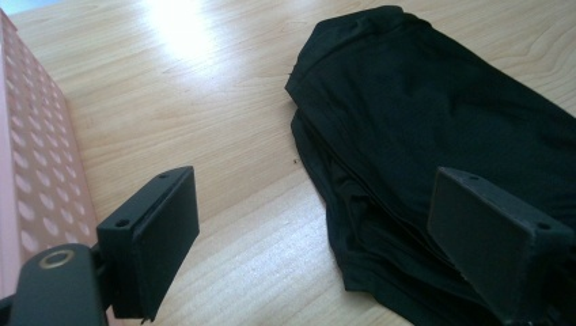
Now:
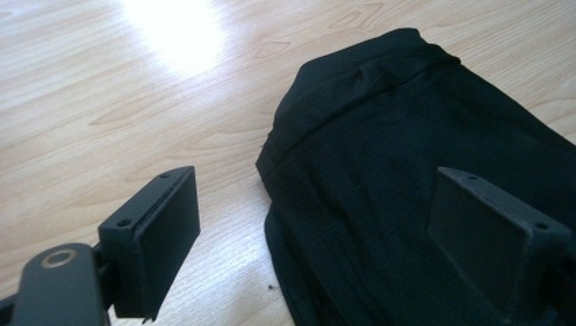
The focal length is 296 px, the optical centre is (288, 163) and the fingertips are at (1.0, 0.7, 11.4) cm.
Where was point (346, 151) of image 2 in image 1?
[346, 69]
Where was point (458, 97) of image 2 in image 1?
[426, 42]
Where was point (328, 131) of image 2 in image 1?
[334, 56]
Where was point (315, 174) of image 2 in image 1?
[326, 83]
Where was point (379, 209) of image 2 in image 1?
[369, 104]
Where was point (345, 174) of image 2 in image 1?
[346, 83]
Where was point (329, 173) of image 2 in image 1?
[335, 82]
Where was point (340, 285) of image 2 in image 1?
[342, 146]
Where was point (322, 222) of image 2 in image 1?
[330, 111]
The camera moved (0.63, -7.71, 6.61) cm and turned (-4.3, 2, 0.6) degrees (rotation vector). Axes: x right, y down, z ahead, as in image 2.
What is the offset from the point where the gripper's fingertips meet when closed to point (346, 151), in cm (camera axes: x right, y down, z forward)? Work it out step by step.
Match in image 1: (346, 69)
Lens distortion: small
With the camera's turn undone = (346, 69) rotated by (4.3, -2, -0.6) degrees = (336, 44)
Shift in y = 44 - 151 = -107 px
Pixels from centre = 44 - 163 = -119 px
Depth = (focal length * move down - pixels from centre * move ahead) / shift = (296 * (-7.71) - (-119) * 6.61) / (-107) = (-2282.16 - (-786.59)) / (-107) = -1495.57 / (-107) = 14.0 cm
Right of the camera = (x - centre x) * depth / focal length = (346 - 288) * 14.0 / 296 = 2.7 cm
Down from the camera = (y - centre y) * depth / focal length = (151 - 163) * 14.0 / 296 = -0.6 cm
Offset = (right, down, depth) - fingertips = (2.7, -0.6, 14.0) - (1.0, 0.7, 11.4) = (1.7, -1.3, 2.6) cm
Between the fingers? no
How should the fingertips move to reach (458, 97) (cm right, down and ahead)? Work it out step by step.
Match in image 1: (426, 42)
Lens distortion: small
With the camera's turn undone = (426, 42) rotated by (4.3, -2, -0.6) degrees = (417, 16)
Shift in y = 16 - 97 = -81 px
Pixels from centre = 16 - 163 = -147 px
Depth = (focal length * move down - pixels from centre * move ahead) / shift = (296 * (-7.71) - (-147) * 6.61) / (-81) = (-2282.16 - (-971.67)) / (-81) = -1310.49 / (-81) = 16.2 cm
Right of the camera = (x - centre x) * depth / focal length = (458 - 288) * 16.2 / 296 = 9.3 cm
Down from the camera = (y - centre y) * depth / focal length = (97 - 163) * 16.2 / 296 = -3.6 cm
Offset = (right, down, depth) - fingertips = (9.3, -3.6, 16.2) - (1.0, 0.7, 11.4) = (8.3, -4.3, 4.8) cm
Between the fingers? no
